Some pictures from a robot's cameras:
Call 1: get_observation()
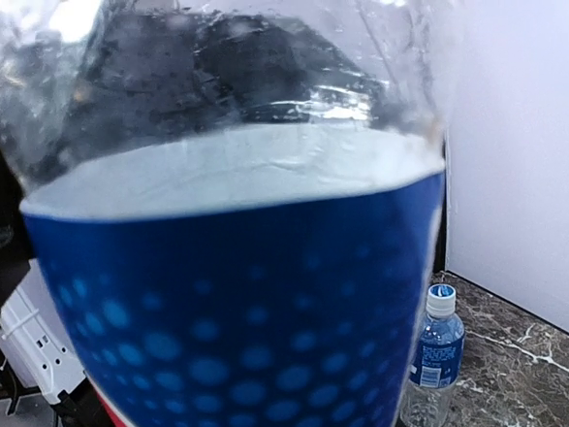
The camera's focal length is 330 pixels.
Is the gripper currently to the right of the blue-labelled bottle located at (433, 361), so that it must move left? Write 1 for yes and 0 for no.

0

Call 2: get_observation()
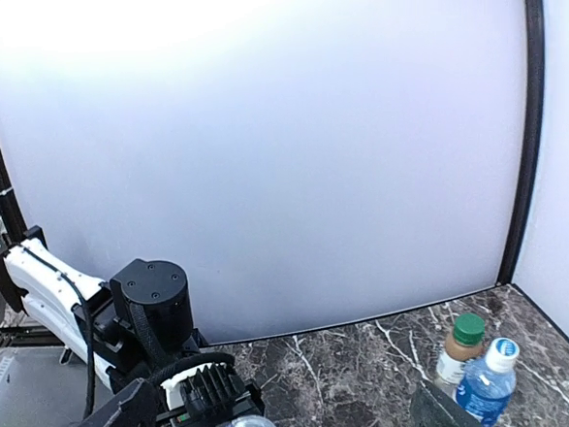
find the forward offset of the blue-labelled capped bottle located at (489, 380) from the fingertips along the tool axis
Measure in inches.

Around 4.7 in.

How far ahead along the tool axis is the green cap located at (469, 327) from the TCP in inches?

Around 8.0 in.

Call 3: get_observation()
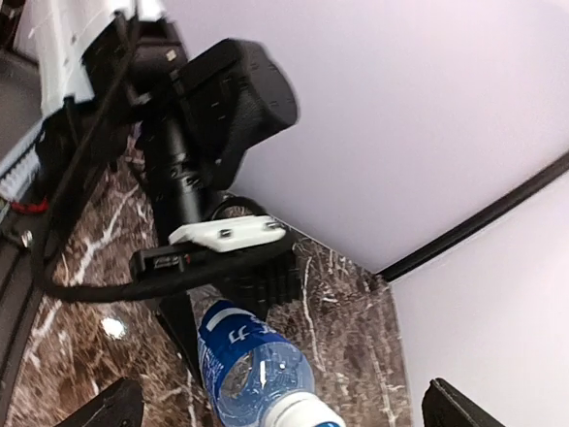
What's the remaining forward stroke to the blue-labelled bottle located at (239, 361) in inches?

Around 2.1 in.

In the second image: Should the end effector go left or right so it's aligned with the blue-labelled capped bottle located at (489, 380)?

Right.

